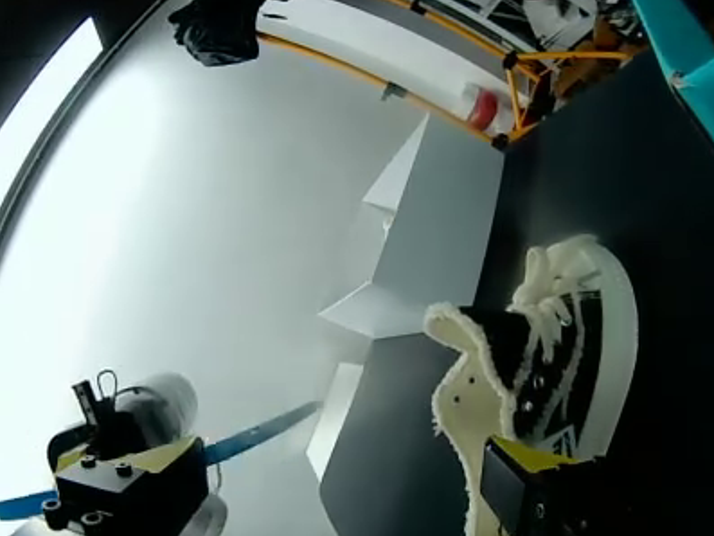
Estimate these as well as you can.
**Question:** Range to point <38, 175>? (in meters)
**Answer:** About 1.468 m

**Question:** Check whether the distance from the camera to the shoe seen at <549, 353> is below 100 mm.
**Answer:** No

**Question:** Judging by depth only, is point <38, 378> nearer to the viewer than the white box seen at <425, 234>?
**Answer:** No

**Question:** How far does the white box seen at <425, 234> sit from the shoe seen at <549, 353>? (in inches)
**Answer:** About 11.5 in

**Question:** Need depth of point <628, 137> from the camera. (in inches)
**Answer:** About 11.3 in

